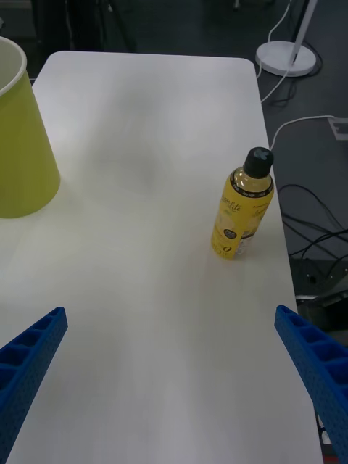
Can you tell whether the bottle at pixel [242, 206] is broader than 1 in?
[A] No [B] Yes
[B]

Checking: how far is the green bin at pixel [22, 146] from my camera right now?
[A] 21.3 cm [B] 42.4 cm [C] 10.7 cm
[B]

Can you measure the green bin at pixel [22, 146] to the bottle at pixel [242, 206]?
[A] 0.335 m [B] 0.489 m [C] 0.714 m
[A]

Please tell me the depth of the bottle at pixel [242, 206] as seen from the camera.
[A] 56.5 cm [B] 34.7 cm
[B]

